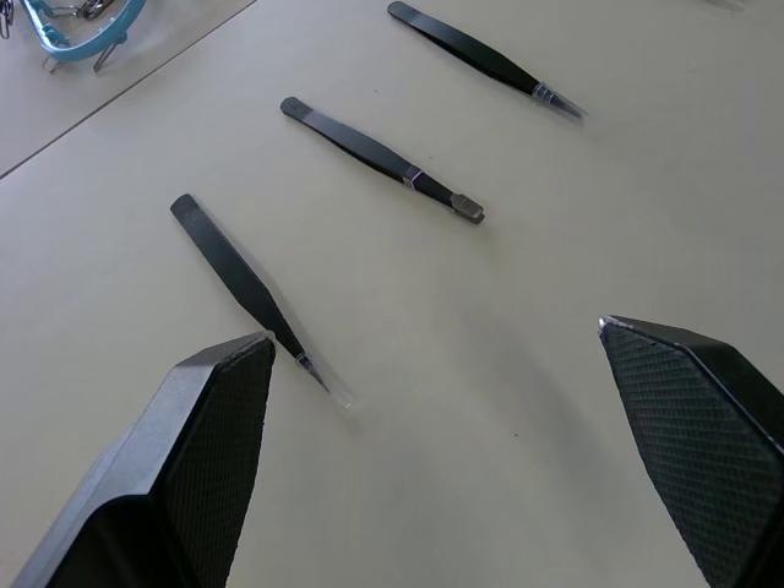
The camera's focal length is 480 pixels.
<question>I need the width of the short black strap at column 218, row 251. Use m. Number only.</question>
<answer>0.012</answer>
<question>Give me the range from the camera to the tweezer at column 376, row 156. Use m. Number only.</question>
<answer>0.199</answer>
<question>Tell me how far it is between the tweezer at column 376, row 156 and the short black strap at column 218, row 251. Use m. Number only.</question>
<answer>0.076</answer>
